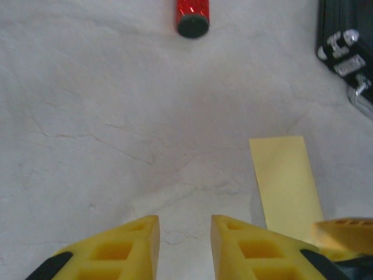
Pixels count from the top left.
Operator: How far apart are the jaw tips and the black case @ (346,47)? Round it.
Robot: Measured at the fingertips, my distance to the black case @ (346,47) is 44 centimetres.
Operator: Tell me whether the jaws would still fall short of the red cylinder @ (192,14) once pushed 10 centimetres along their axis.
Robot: yes
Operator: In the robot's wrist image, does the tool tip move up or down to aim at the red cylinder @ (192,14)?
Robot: The gripper, to aim squarely at the red cylinder @ (192,14), must move in the image up.
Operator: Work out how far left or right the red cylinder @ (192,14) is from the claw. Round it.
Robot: The lateral offset of the red cylinder @ (192,14) from the gripper fingertips is 1 centimetre right.
